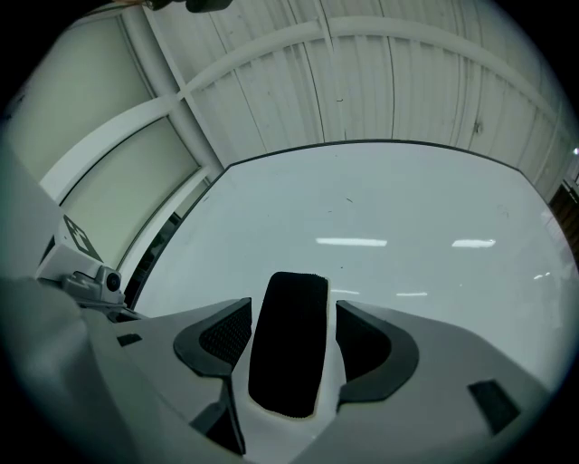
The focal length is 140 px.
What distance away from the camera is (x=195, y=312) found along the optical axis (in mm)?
65

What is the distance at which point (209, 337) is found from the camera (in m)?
0.051

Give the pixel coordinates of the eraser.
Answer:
[289, 339]

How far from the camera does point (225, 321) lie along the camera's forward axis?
0.215 feet

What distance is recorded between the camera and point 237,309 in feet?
0.261

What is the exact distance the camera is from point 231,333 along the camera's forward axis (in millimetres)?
69

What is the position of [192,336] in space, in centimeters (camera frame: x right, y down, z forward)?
(-4.3, 4.6, 4.2)

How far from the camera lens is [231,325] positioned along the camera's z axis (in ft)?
0.229

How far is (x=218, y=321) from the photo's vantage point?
6.0cm

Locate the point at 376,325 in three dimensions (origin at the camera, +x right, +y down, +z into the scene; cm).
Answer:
(4.5, 5.1, 5.6)

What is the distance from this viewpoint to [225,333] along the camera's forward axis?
64mm
